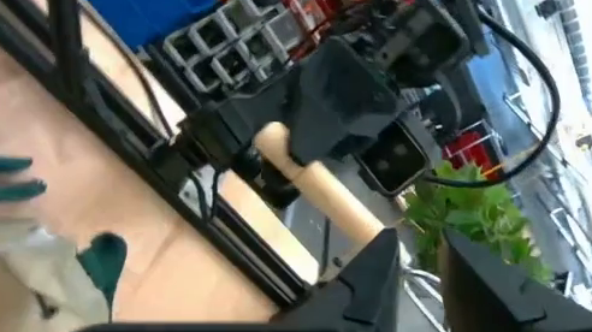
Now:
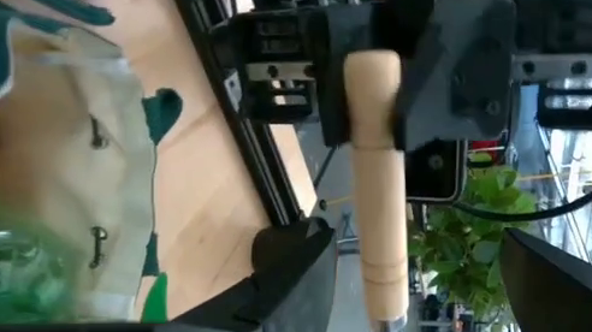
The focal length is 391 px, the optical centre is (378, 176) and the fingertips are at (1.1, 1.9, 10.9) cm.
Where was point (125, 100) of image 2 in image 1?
[62, 262]
